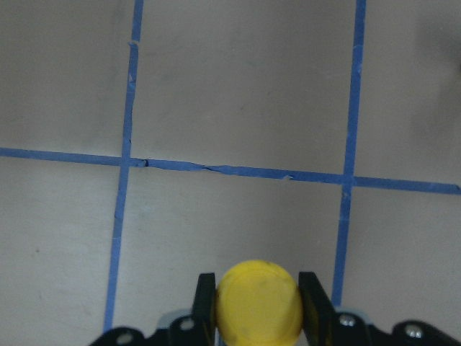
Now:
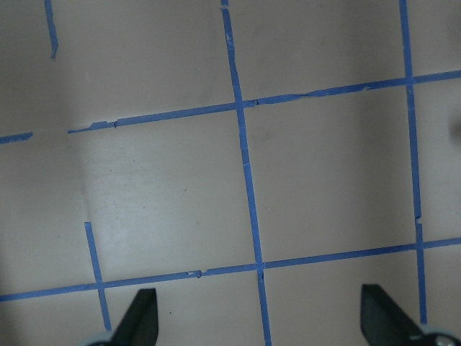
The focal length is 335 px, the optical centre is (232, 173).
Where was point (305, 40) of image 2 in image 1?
[221, 100]
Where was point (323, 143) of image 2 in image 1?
[218, 235]
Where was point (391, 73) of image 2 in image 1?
[324, 165]
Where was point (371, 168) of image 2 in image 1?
hidden
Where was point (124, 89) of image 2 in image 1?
[0, 113]
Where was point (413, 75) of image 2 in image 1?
[354, 174]
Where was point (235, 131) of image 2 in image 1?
[114, 193]
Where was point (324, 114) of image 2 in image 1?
[227, 198]
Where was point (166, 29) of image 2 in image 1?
[63, 54]
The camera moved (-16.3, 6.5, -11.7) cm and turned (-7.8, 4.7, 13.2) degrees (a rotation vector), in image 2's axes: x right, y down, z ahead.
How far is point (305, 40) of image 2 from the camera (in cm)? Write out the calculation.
Match in image 1: (221, 100)
Lens distortion: small
Without the rotation = (221, 100) rotated by (7.8, -4.7, -13.2) degrees = (170, 58)
Shift in x = 170 − 305 = -135 px
Pixels from centre = 170 − 232 = -62 px
Depth = (focal length × move right − pixels from centre × move ahead) ÷ shift = (335 × (-16.3) − (-62) × (-11.7)) ÷ (-135) = (-5460.5 − 725.4) ÷ (-135) = -6185.9 ÷ (-135) = 45.8 cm
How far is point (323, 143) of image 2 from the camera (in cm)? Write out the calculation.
Match in image 1: (218, 235)
Lens distortion: small
Without the rotation = (218, 235) rotated by (7.8, -4.7, -13.2) degrees = (200, 194)
Shift in x = 200 − 323 = -123 px
Pixels from centre = 200 − 232 = -32 px
Depth = (focal length × move right − pixels from centre × move ahead) ÷ shift = (335 × (-16.3) − (-32) × (-11.7)) ÷ (-123) = (-5460.5 − 374.4) ÷ (-123) = -5834.9 ÷ (-123) = 47.4 cm
